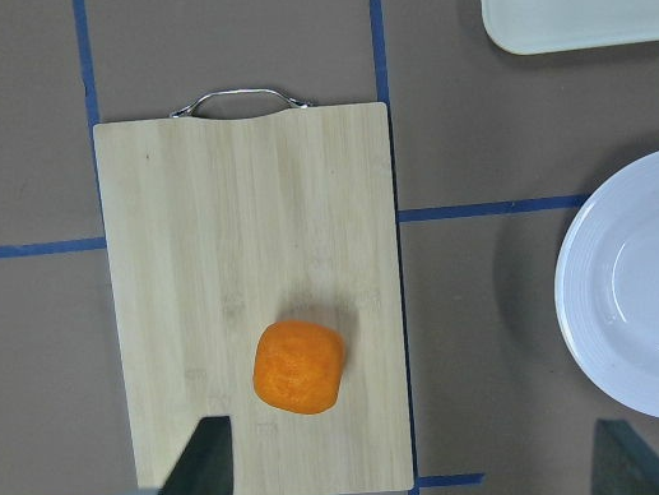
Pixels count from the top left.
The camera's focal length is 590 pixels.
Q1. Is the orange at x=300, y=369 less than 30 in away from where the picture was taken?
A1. Yes.

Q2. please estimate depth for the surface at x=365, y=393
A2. Approx. 45.8 cm.

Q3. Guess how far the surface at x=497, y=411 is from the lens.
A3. Approx. 47.3 cm.

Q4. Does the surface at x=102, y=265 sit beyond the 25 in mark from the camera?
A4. No.

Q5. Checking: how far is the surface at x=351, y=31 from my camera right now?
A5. Approx. 43.3 cm.

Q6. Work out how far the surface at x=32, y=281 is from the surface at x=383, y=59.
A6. Approx. 31.8 cm.

